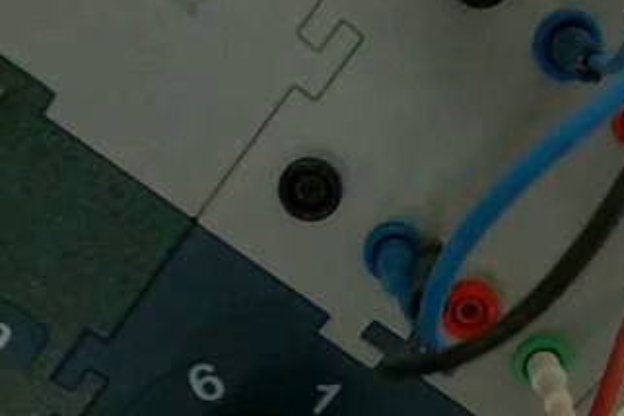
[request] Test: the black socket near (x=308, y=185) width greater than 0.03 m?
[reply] No
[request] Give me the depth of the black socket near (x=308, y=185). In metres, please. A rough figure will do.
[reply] 0.18 m
